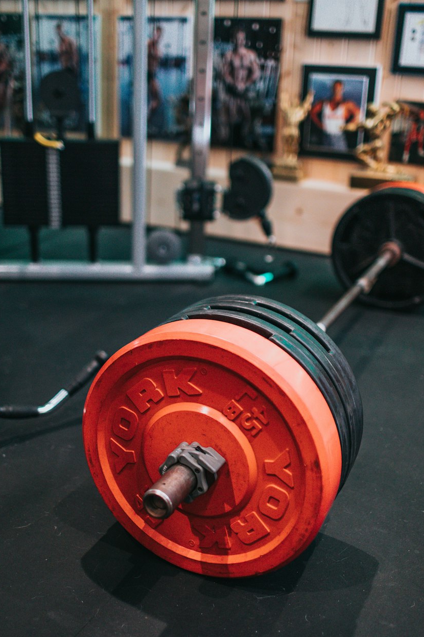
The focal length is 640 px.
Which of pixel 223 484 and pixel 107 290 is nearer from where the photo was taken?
pixel 223 484

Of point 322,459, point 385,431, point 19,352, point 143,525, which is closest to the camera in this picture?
point 322,459

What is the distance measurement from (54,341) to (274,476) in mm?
1835

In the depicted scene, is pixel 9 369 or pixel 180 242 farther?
pixel 180 242

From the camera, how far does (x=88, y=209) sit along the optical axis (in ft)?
12.4

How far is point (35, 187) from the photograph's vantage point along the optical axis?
3682 millimetres

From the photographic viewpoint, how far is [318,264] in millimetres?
4485

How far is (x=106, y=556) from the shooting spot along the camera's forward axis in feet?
5.42

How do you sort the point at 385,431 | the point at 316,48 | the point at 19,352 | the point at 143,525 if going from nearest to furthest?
the point at 143,525 < the point at 385,431 < the point at 19,352 < the point at 316,48

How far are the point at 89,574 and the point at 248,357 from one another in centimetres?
71

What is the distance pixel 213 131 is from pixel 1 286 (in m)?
2.12

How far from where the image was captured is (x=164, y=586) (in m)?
1.57

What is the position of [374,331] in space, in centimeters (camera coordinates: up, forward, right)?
(-7, 333, 84)

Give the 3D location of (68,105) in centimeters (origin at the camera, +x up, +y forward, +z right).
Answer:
(116, 352, -78)

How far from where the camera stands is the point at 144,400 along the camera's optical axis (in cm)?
152

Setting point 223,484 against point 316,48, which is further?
point 316,48

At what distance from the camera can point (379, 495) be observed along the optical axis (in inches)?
77.5

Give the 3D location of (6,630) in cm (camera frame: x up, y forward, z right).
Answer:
(-69, 140, -45)

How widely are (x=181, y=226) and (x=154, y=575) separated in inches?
148

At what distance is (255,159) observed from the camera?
12.7ft

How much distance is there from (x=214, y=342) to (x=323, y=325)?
1.06m

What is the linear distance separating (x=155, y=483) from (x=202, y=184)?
266cm

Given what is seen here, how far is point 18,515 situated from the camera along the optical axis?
1798mm
